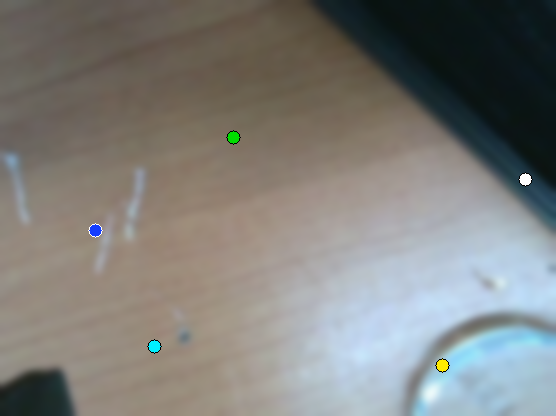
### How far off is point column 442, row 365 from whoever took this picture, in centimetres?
16.0 cm

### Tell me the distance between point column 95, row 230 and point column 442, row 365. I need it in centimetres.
10.6 cm

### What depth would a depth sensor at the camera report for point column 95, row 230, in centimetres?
15.1 cm

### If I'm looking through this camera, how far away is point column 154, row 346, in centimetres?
16.1 cm

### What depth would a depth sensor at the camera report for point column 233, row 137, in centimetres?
14.3 cm

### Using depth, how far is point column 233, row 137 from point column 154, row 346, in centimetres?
6.5 cm

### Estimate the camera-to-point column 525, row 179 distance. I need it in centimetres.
14.0 cm

